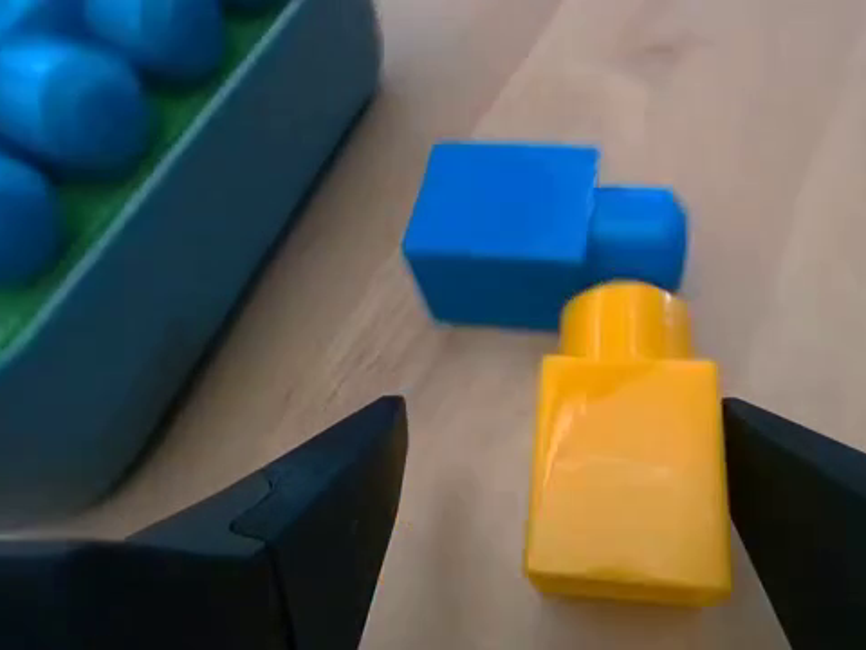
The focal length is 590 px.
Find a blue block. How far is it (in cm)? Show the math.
Position in the image: (504, 235)
Edge pixels: (405, 235), (686, 241)
Apparent size = sqrt((686 - 405)^2 + (241 - 235)^2) = 281 px
Physical size: about 6.0 cm
Depth = focal length * physical size / apparent size = 590 * 6.0 / 281 = 12.6 cm
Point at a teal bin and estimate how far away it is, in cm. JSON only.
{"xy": [193, 235], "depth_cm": 12.7}
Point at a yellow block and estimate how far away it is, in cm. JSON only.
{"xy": [626, 470], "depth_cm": 9.4}
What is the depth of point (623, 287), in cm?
10.7
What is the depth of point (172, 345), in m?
0.132
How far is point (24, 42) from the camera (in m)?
0.124
